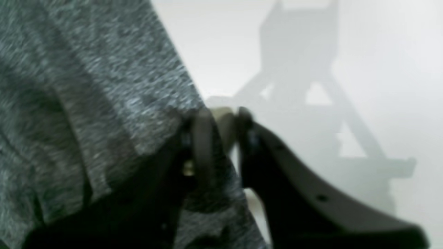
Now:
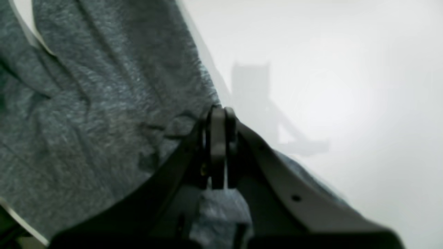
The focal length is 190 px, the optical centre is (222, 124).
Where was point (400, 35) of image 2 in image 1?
out of view
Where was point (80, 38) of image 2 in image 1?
out of view
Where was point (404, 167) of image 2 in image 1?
out of view
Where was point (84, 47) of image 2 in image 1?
out of view
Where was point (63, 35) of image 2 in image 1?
out of view
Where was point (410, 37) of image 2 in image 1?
out of view
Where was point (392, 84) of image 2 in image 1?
out of view
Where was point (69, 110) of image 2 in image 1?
out of view
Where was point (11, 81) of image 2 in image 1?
out of view
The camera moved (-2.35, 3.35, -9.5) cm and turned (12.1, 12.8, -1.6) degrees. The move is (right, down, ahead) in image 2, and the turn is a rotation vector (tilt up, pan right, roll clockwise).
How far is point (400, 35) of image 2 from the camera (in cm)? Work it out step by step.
Same point in image 1: out of view, so can't triangulate
Depth by eye ≈ 20.4 cm
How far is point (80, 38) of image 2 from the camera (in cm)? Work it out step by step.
Same point in image 1: out of view, so can't triangulate
Depth by eye ≈ 15.5 cm
